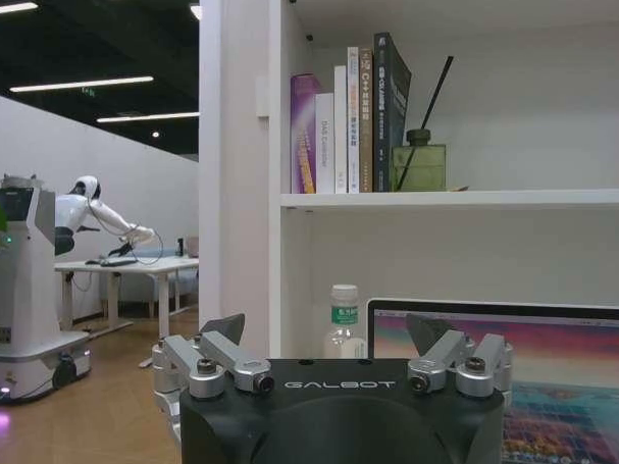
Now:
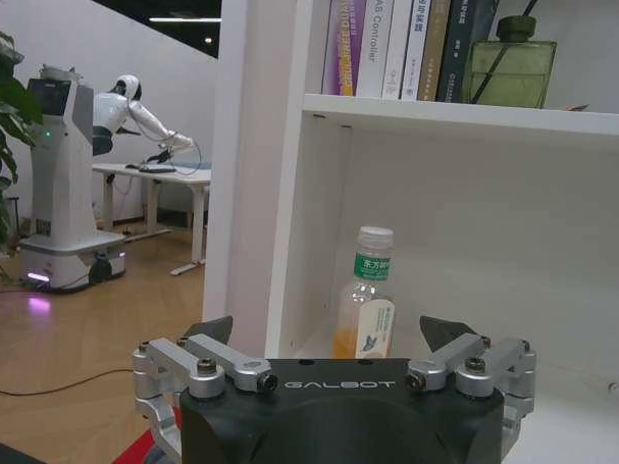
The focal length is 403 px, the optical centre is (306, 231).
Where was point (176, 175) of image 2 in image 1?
[139, 266]
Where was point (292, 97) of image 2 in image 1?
[272, 198]
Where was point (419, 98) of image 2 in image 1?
[361, 190]
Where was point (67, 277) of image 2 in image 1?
[30, 385]
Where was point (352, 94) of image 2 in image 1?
[314, 191]
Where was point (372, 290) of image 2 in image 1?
[347, 332]
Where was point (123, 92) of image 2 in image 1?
[83, 192]
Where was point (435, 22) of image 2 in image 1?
[364, 139]
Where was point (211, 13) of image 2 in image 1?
[157, 111]
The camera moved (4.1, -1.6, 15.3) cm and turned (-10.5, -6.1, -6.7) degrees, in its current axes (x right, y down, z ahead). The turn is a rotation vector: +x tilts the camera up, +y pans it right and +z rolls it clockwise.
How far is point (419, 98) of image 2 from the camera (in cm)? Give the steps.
Match in image 1: (361, 190)
Lens distortion: small
Without the rotation = (361, 190) rotated by (10.5, 6.1, 6.7) degrees = (418, 121)
Disparity in y = 121 − 98 = 23 px
Pixels from centre = 121 − 231 = -110 px
Depth = (focal length × move down − pixels from centre × move ahead) / disparity = (403 × (-1.6) − (-110) × 15.3) / 23 = (-644.8 − (-1683)) / 23 = 1038.2 / 23 = 45.1 cm
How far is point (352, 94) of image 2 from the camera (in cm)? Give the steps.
Match in image 1: (314, 191)
Lens distortion: small
Without the rotation = (314, 191) rotated by (10.5, 6.1, 6.7) degrees = (368, 117)
Disparity in y = 117 − 94 = 23 px
Pixels from centre = 117 − 231 = -114 px
Depth = (focal length × move down − pixels from centre × move ahead) / disparity = (403 × (-1.6) − (-114) × 15.3) / 23 = (-644.8 − (-1744.2)) / 23 = 1099.4 / 23 = 47.8 cm
